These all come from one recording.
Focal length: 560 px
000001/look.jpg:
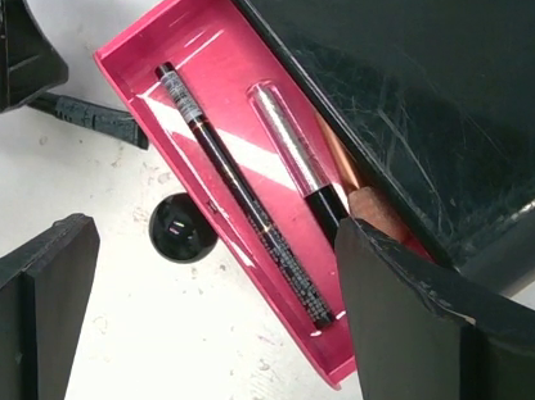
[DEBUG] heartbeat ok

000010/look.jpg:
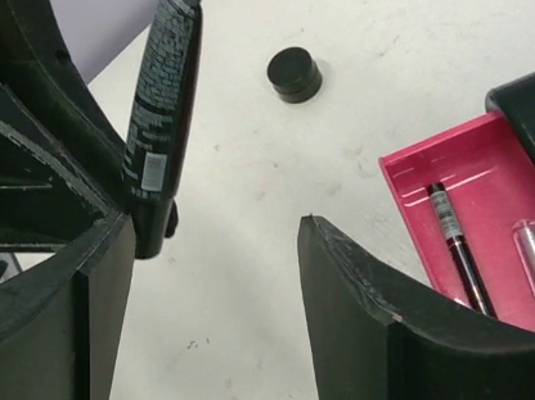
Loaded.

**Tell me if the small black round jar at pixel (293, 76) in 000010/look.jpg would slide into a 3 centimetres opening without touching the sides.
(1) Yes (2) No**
(2)

